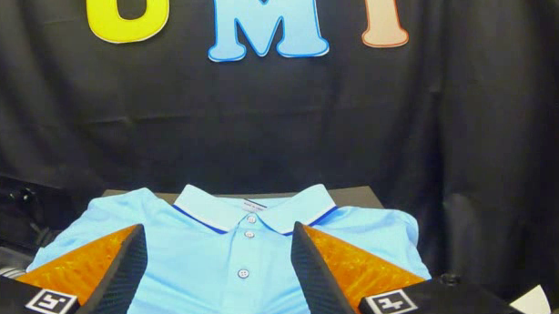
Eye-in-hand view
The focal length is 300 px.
For this image, determine the depth of point <435, 48>.
About 0.79 meters from the camera.
What's the camera depth reading for point <448, 107>?
It's roughly 0.80 meters from the lens.
Say the depth of point <305, 215>.
About 0.31 meters from the camera.
What's the distance from my viewpoint to point <400, 244>?
Looks like 0.26 meters.
Which has the larger distance to the camera, point <437, 40> or point <154, 182>?
My answer is point <154, 182>.
Tell me the distance between the camera and point <269, 86>.
About 0.86 meters from the camera.
Point <400, 244> and point <435, 48>: distance?
I get 0.80 meters.
I need the actual distance from point <437, 40> to point <154, 182>, not the on-screen one.
About 1.08 meters.
